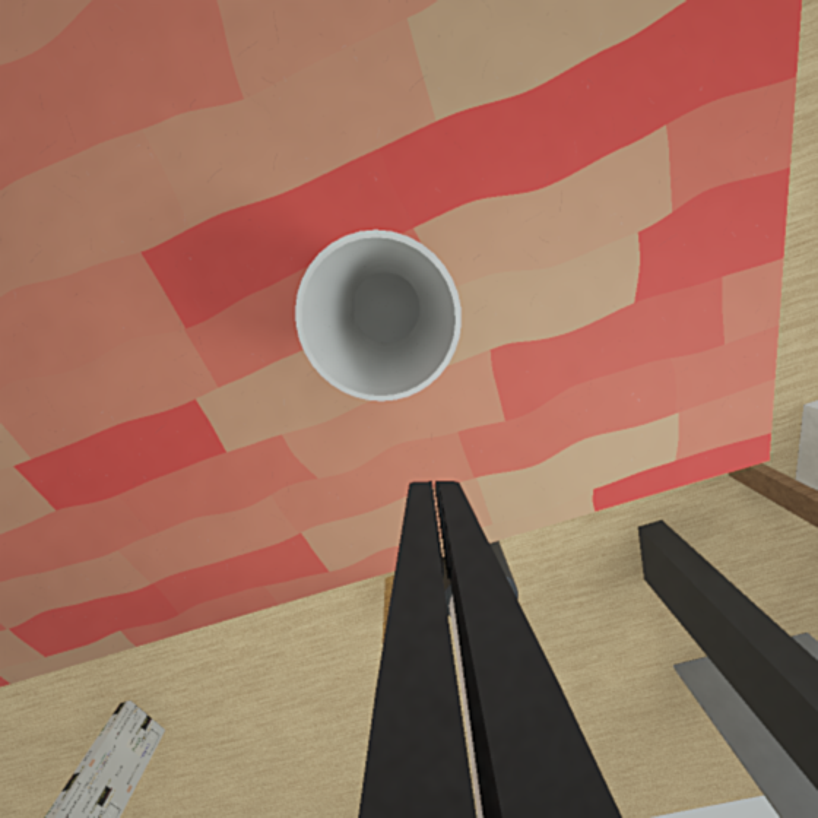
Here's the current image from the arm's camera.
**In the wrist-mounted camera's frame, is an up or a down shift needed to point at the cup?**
up

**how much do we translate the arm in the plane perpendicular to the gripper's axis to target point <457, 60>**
right 0.031 m, up 0.176 m

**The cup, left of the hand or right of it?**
left

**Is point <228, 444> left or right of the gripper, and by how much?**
left 0.179 m

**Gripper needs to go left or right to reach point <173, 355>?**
left

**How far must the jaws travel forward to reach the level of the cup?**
0.193 m

